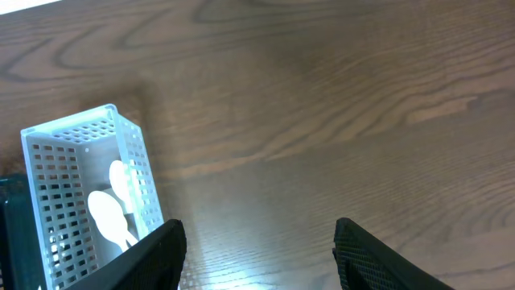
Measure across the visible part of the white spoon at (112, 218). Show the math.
Actual span ≈ 3.8 cm
Edge pixels: (97, 226), (122, 214)
Span in the image = √((122 − 97)² + (226 − 214)²) = 28 px
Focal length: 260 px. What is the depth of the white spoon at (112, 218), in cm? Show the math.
Distance = focal length × actual span / span in the image = 260 × 3.8 / 28 = 35.3 cm
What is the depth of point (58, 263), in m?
0.318
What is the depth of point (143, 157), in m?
0.386
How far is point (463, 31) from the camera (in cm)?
41.6
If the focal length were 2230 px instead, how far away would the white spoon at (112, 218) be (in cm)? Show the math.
Distance = focal length × actual span / span in the image = 2230 × 3.8 / 28 = 302.6 cm
